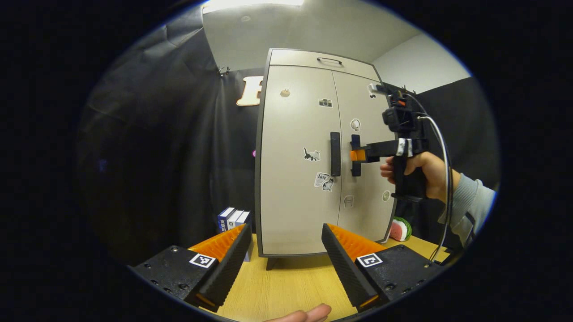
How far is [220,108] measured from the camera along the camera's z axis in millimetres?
829

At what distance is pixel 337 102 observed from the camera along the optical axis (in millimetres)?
429

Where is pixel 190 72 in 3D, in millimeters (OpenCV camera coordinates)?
(-471, -512, 450)

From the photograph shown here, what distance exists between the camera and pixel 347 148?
1.386ft

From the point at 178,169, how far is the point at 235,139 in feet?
1.400

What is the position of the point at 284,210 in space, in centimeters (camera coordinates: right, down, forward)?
(-0.5, 16.1, 40.7)

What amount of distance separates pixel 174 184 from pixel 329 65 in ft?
2.878

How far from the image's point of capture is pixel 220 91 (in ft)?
2.727

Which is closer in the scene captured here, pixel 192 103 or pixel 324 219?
pixel 324 219

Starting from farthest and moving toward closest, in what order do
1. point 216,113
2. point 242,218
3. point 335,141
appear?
point 216,113
point 242,218
point 335,141

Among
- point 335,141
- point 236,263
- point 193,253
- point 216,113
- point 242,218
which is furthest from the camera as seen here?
point 216,113

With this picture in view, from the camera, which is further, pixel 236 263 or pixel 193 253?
pixel 236 263

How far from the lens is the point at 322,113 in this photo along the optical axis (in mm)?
423

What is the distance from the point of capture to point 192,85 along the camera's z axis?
505 mm

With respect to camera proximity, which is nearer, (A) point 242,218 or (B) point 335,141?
(B) point 335,141

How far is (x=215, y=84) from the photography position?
2.471ft

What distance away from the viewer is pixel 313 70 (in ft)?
1.436

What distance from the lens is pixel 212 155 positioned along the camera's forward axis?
0.808m

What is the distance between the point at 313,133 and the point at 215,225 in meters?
0.853

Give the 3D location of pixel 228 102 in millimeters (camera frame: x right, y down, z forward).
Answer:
(-390, -478, 846)

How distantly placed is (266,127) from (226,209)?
42.9cm

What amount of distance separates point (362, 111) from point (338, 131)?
0.149m

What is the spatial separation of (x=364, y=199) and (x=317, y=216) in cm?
17.5
